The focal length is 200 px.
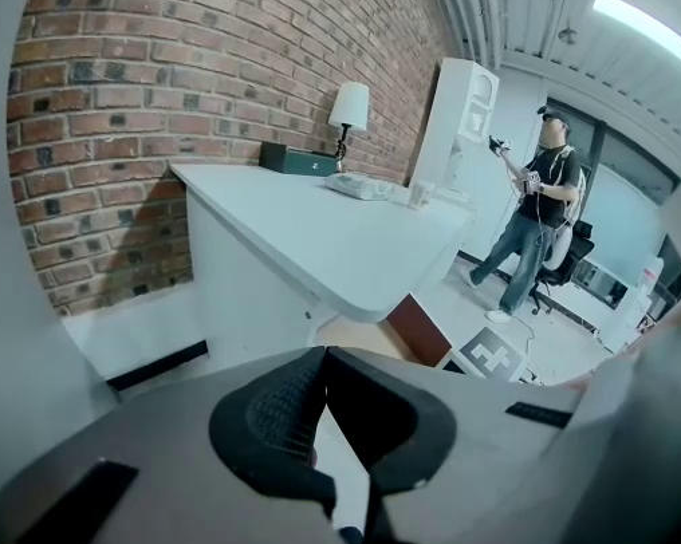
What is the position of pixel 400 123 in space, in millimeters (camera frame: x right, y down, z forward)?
(455, -1062, 1218)

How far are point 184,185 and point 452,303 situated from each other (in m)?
1.928

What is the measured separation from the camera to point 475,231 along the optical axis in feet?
8.528

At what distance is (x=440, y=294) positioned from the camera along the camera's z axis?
5.692 ft

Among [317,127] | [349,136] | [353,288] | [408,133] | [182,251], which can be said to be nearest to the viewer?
[353,288]

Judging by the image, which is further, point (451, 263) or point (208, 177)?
point (451, 263)

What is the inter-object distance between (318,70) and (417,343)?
1.004 meters

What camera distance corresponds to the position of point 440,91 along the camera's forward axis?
1.258 meters

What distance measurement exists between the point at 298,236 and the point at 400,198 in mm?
557

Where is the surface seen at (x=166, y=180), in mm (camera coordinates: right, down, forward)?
(-479, -244, 407)

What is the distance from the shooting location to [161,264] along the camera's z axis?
0.514 m

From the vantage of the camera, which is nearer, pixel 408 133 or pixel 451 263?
pixel 408 133

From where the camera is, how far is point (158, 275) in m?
0.521

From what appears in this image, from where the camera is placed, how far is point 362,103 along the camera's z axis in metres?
0.650

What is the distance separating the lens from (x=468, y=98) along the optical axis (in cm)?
120.6

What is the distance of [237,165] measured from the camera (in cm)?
54.1

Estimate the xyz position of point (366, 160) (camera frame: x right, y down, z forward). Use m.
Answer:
(0.170, -0.683, 1.122)

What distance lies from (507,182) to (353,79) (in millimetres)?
2651

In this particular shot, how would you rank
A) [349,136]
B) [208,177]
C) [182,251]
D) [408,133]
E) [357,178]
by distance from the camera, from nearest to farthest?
[208,177], [357,178], [182,251], [349,136], [408,133]

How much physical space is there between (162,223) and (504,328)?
2.338m

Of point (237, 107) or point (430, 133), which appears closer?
point (237, 107)

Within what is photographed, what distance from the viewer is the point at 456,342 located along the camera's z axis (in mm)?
1257

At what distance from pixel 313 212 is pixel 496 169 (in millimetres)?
3128
